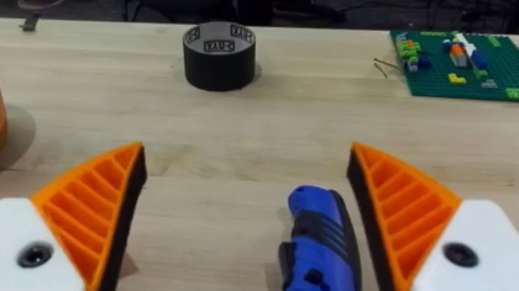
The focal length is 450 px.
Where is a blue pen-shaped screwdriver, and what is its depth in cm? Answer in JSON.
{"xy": [321, 270], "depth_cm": 28.7}
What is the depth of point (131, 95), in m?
0.51
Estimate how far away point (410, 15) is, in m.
2.85
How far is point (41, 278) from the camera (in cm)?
11.4
